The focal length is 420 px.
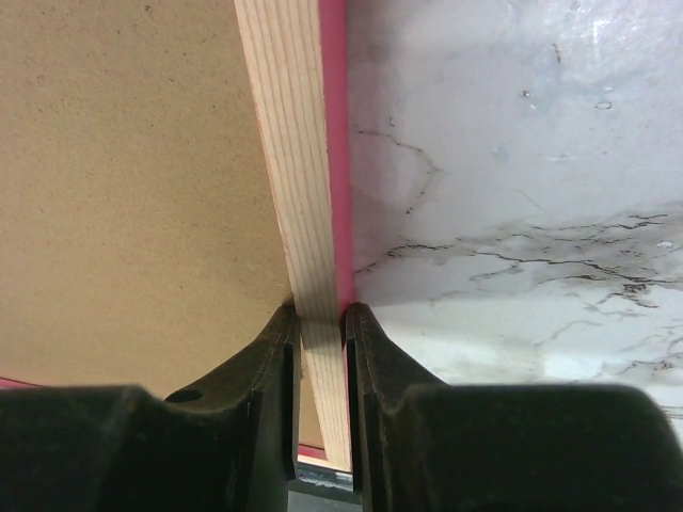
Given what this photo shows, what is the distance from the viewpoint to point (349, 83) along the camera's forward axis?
9.3 centimetres

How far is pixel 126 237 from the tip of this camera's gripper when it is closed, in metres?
0.08

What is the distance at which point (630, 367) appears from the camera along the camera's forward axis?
0.15 meters

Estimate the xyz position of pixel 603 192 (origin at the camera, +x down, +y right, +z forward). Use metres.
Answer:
(-0.016, 0.062, 0.100)

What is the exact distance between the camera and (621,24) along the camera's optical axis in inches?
2.92

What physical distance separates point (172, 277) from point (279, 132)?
0.09m

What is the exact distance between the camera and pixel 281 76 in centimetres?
8.6

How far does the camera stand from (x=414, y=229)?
0.12 meters

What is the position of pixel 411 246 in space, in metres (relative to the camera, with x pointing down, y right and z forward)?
(-0.003, 0.020, 0.127)

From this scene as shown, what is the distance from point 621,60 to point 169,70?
0.317 ft

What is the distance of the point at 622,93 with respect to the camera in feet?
0.27

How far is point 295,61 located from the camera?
83mm

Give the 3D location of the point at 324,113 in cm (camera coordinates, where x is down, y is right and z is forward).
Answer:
(-3.1, -0.4, 8.9)

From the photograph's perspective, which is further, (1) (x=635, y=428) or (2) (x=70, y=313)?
(2) (x=70, y=313)

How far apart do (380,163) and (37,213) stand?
130mm

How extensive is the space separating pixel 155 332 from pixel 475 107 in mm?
172

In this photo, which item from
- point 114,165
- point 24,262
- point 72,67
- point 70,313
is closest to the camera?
point 72,67

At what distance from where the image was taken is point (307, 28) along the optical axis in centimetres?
7.7

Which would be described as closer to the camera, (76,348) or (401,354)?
(401,354)

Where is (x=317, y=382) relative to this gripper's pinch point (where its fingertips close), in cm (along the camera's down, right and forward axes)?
(3.0, -0.5, 1.8)

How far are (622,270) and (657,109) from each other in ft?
0.16

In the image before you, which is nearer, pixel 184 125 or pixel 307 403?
pixel 184 125

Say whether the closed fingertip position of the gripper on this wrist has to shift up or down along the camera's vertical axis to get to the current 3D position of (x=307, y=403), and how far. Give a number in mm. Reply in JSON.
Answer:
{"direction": "down", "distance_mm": 52}

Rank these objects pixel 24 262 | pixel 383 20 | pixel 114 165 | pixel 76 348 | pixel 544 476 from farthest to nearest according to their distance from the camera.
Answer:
pixel 76 348 > pixel 24 262 > pixel 114 165 > pixel 383 20 > pixel 544 476

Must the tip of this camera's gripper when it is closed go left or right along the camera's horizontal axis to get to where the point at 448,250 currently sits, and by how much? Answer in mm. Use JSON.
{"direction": "right", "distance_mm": 37}

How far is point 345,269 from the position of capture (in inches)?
5.08

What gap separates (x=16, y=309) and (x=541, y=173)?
0.25m
